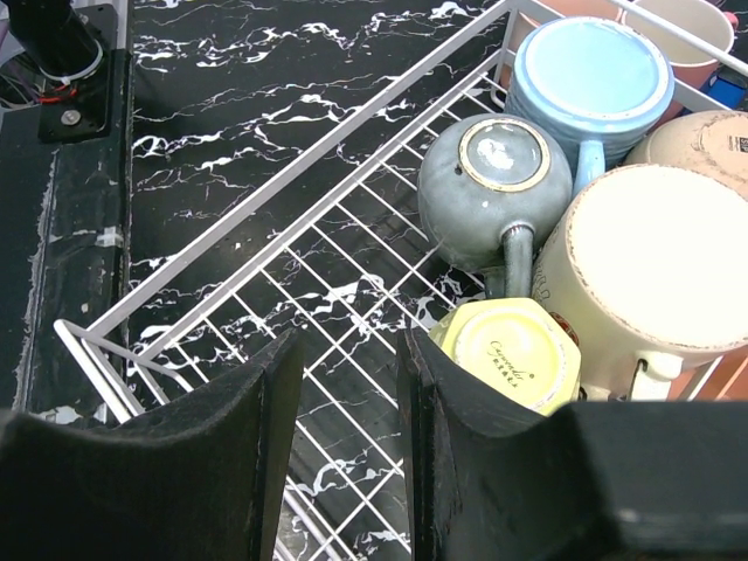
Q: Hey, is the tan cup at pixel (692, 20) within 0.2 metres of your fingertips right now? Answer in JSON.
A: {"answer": false}
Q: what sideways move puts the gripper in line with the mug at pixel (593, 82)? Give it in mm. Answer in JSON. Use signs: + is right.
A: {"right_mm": 151}
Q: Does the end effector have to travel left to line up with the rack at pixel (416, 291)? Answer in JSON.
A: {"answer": false}
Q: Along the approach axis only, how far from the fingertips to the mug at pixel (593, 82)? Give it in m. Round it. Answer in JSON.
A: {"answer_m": 0.20}
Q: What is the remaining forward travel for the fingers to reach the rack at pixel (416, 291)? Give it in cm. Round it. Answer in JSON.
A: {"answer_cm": 15}
